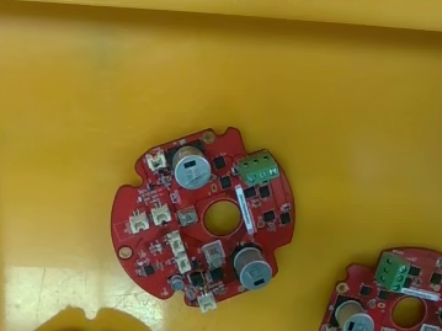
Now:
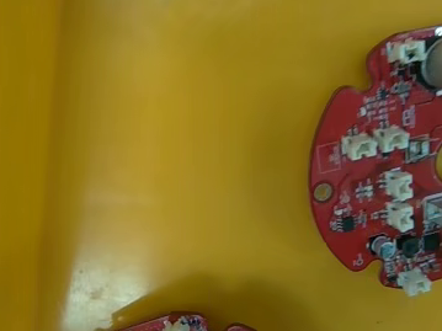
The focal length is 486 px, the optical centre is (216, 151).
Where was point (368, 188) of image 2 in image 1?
[158, 246]
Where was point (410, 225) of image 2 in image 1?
[188, 267]
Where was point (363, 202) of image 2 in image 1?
[157, 255]
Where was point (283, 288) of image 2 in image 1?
[129, 312]
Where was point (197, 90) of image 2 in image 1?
[38, 192]
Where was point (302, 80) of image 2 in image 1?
[106, 178]
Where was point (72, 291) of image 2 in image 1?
out of view
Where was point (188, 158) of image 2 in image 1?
[43, 234]
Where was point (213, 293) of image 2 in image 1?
[81, 320]
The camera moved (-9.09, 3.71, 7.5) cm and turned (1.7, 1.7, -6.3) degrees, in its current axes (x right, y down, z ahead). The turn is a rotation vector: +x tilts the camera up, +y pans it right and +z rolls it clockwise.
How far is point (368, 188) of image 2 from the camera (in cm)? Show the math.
In image 1: (158, 246)
Lens distortion: small
Corrected for the turn = (158, 246) rotated by (-1.7, -1.7, 6.3) degrees = (132, 254)
Disparity in x = 132 - 368 = -236 px
Pixels from centre = 132 - 216 = -84 px
Depth = (focal length · move right - pixels from centre · move ahead) / disparity = (486 · (-9.09) - (-84) · 7.5) / (-236) = (-4417.74 - (-630)) / (-236) = -3787.74 / (-236) = 16.0 cm
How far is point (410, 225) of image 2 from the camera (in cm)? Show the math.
In image 1: (188, 267)
Lens distortion: small
Corrected for the turn = (188, 267) rotated by (-1.7, -1.7, 6.3) degrees = (160, 278)
Disparity in x = 160 - 410 = -250 px
Pixels from centre = 160 - 216 = -56 px
Depth = (focal length · move right - pixels from centre · move ahead) / disparity = (486 · (-9.09) - (-56) · 7.5) / (-250) = (-4417.74 - (-420)) / (-250) = -3997.74 / (-250) = 16.0 cm
